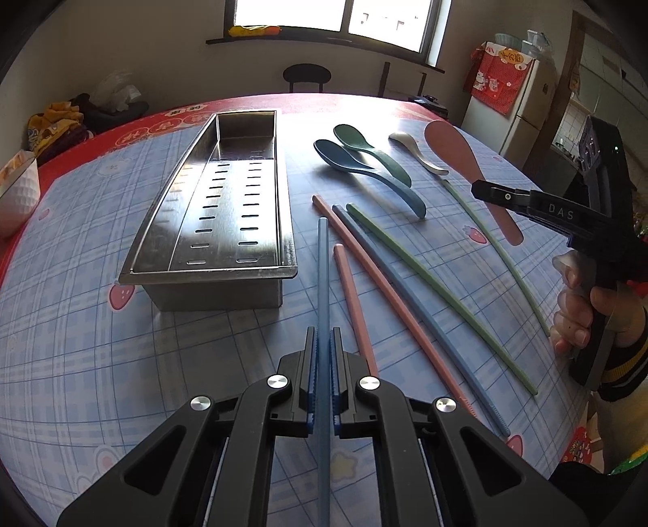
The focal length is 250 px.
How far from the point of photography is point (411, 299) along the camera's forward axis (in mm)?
161

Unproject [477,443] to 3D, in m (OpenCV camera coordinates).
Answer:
(0.045, 0.051, 0.049)

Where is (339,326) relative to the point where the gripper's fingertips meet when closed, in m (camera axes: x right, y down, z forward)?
(0.011, -0.001, 0.016)

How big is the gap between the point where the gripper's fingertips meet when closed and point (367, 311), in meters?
0.039

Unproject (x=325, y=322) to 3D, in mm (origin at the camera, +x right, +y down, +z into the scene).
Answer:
(2, 30, 141)

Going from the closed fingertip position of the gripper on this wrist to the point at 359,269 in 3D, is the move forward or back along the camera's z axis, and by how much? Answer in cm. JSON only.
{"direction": "forward", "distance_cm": 4.6}

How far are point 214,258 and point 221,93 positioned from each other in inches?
49.10

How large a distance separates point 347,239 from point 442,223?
0.112 meters

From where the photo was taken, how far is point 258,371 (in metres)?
0.123

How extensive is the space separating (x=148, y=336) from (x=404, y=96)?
6.104ft

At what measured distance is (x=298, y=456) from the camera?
9.7cm

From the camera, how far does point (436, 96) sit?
4.616 feet

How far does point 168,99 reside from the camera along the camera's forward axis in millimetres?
830

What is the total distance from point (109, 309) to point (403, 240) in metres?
0.238

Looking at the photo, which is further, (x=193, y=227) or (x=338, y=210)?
(x=338, y=210)

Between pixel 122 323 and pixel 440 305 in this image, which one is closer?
pixel 122 323

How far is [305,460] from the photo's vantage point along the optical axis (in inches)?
3.77

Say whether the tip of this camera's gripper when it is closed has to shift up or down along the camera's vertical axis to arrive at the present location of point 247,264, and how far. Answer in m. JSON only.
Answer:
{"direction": "up", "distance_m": 0.038}

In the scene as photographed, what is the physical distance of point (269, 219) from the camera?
0.646 ft

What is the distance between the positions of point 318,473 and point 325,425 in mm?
27

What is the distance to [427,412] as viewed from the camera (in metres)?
0.070

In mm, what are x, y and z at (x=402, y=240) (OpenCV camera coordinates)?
(68, -25, 202)

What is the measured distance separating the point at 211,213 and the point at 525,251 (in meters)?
0.341

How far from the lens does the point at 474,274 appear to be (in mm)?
189

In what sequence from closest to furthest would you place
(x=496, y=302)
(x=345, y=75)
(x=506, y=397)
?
1. (x=506, y=397)
2. (x=496, y=302)
3. (x=345, y=75)

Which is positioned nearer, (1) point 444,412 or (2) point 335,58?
(1) point 444,412

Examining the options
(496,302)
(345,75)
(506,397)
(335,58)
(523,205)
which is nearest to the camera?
(506,397)
